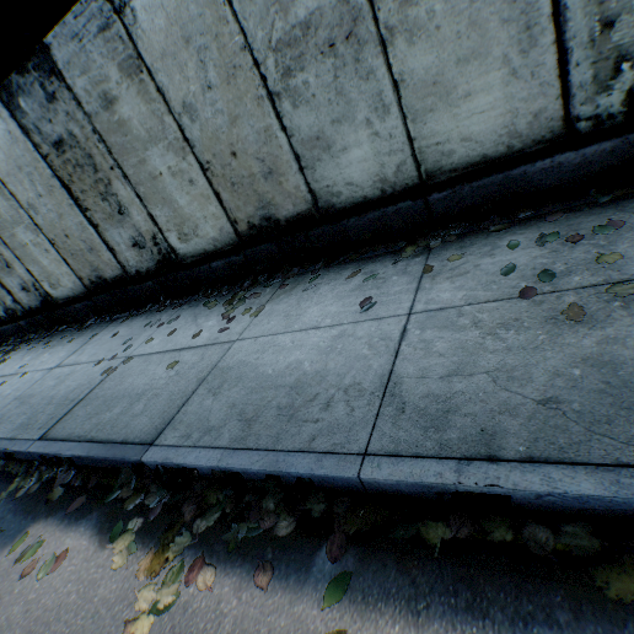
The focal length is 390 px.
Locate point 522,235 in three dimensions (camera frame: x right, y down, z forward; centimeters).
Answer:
(175, -69, 342)

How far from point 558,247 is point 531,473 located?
203cm

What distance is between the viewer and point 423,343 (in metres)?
2.71

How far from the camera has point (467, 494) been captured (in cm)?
176

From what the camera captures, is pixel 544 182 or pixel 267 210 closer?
pixel 544 182

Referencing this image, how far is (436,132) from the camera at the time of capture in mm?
3688

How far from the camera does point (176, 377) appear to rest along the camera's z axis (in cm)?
387

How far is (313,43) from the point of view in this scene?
143 inches

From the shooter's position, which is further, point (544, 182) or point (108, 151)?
point (108, 151)

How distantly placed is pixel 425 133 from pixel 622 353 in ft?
8.57

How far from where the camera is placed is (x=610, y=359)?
1988mm

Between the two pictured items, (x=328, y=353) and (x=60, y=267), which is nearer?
(x=328, y=353)

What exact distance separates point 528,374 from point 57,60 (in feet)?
19.3

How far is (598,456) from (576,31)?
310 centimetres

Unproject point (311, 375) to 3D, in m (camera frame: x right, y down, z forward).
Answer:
(-0.05, 0.44, 2.94)

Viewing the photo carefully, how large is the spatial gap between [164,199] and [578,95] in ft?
15.0

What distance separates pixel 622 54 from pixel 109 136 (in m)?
5.25

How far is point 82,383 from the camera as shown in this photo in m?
4.83

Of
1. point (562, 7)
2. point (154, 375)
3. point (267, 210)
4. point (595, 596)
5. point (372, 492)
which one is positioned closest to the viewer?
point (595, 596)

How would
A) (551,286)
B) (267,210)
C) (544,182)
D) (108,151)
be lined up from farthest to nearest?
(108,151) > (267,210) > (544,182) > (551,286)

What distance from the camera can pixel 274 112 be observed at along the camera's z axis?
13.4 feet

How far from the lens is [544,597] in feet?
4.76

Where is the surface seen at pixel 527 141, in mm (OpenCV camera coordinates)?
(1816, -1507, 3490)
